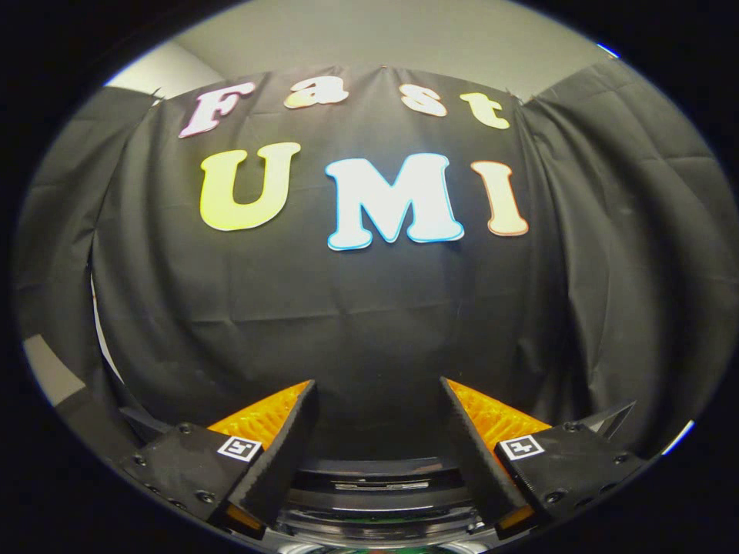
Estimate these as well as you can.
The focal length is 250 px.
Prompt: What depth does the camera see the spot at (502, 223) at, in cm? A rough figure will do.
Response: 67 cm.

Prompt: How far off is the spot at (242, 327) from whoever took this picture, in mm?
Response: 609 mm.

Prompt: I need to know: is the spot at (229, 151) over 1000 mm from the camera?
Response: No.

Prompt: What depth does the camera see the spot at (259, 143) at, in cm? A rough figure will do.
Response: 65 cm.

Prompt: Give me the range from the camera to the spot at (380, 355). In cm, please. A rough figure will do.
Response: 62 cm.

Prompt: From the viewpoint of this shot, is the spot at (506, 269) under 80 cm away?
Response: Yes.

